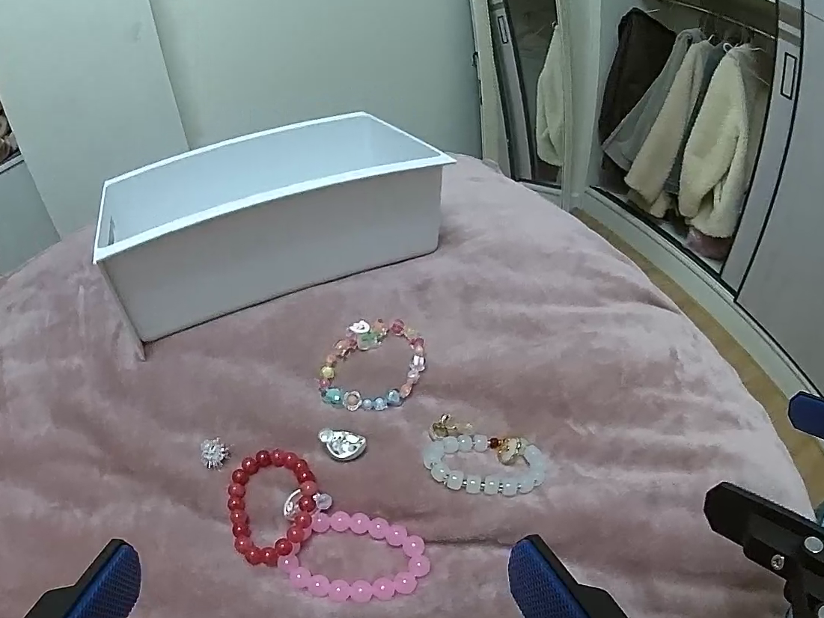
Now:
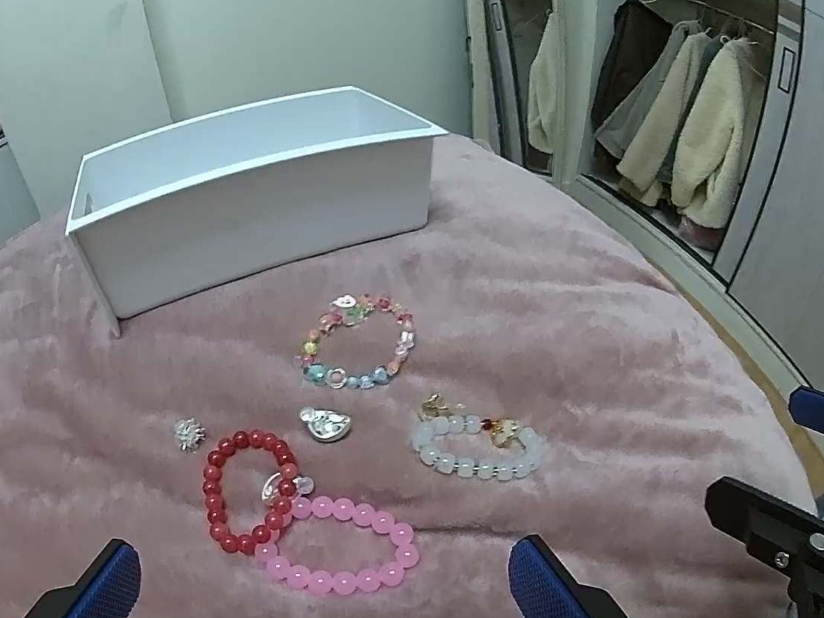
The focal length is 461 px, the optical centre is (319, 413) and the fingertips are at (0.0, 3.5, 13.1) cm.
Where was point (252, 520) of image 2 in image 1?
[274, 534]
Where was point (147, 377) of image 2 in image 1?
[173, 397]
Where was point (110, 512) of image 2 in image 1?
[141, 524]
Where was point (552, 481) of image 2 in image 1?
[556, 495]
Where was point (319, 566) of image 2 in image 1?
[338, 576]
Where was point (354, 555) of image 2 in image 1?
[371, 565]
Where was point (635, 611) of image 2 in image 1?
[636, 614]
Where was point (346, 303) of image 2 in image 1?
[361, 328]
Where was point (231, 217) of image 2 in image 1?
[253, 246]
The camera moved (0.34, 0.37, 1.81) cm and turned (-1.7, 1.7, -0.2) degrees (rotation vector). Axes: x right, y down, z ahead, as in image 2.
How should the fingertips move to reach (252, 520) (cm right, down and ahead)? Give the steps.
In image 1: (274, 534)
Lens distortion: small
Without the rotation = (274, 534) rotated by (1.7, -1.7, 0.2) degrees = (260, 520)
Disparity in x = 260 - 252 = 8 px, too small to triangulate
Depth by eye ~ 24.2 cm
Right of the camera ~ -3.6 cm
Down from the camera ~ 5.8 cm
Offset = (right, down, depth) - fingertips = (-3.6, 5.8, 24.2) - (0.0, 3.5, 13.1) = (-3.6, 2.3, 11.1) cm
Between the fingers? no
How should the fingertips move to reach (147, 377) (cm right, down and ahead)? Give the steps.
In image 1: (173, 397)
Lens distortion: too large to triangulate
Depth by eye ~ 30.4 cm
Right of the camera ~ -12.0 cm
Down from the camera ~ -2.5 cm
Offset = (right, down, depth) - fingertips = (-12.0, -2.5, 30.4) - (0.0, 3.5, 13.1) = (-12.0, -6.0, 17.3) cm
Between the fingers? no
